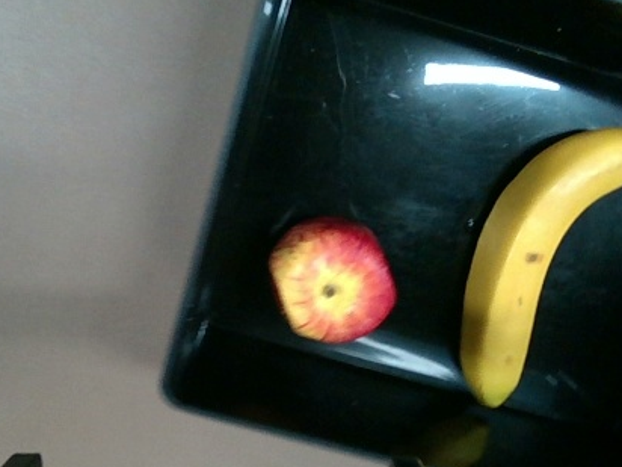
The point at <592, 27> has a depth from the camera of 30.4 centimeters.
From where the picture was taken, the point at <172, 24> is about 34.7 centimeters away.
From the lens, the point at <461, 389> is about 40.8 centimeters away.
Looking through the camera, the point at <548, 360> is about 40.8 centimeters away.
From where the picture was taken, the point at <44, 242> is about 36.8 centimeters away.
